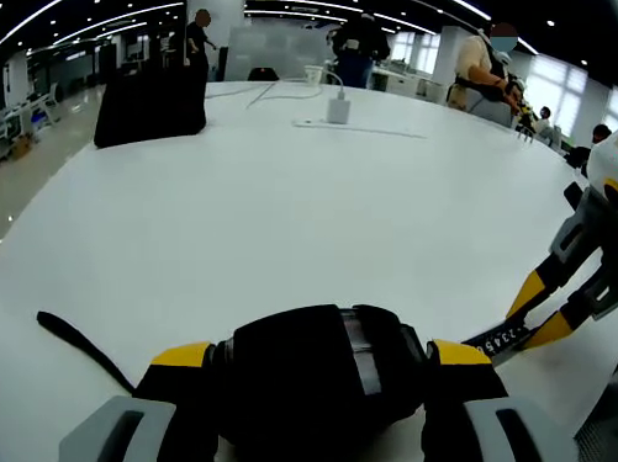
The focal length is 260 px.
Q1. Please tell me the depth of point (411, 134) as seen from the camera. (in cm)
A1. Close to 54.1 cm.

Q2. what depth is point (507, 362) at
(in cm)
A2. About 14.0 cm.

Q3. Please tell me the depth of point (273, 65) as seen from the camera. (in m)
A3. 1.010 m.

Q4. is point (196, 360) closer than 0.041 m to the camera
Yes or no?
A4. no

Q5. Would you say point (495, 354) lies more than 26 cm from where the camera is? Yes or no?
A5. no

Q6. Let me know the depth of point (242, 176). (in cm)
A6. It's roughly 30.9 cm from the lens.

